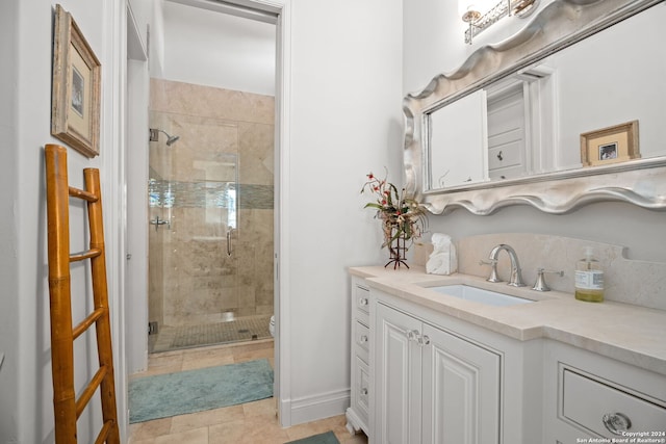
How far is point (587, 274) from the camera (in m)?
1.013
